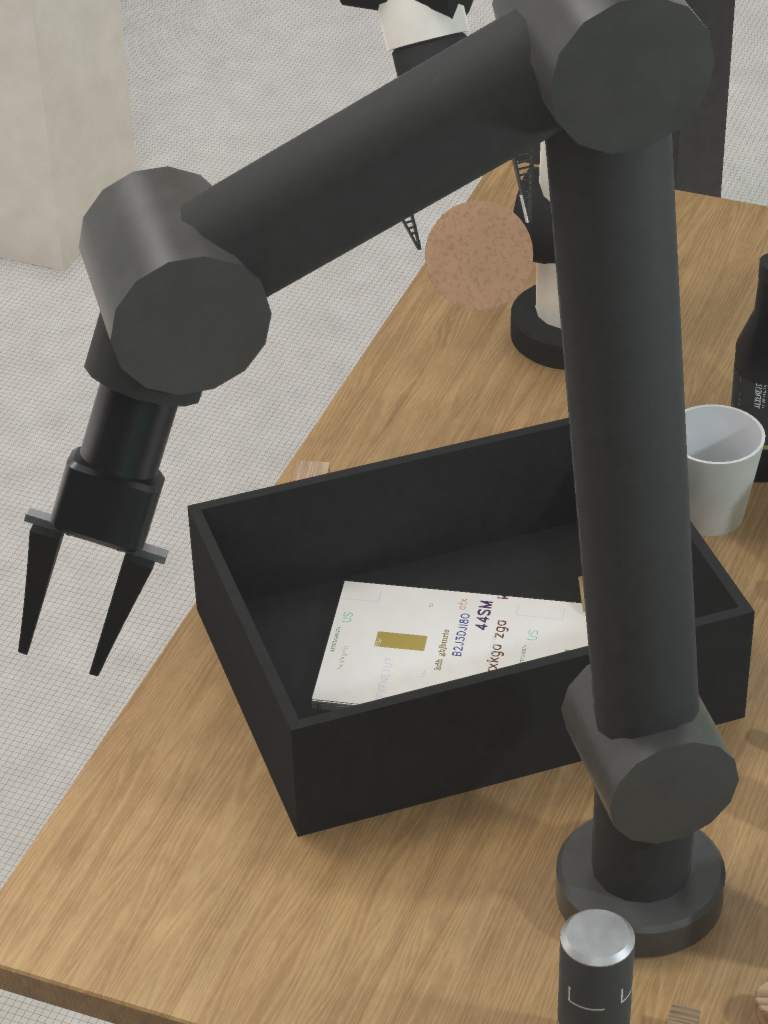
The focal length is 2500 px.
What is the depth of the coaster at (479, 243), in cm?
215.6
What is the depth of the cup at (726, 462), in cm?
232.3
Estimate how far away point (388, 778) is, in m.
2.026
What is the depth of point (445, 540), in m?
2.291
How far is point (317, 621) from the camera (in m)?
2.232
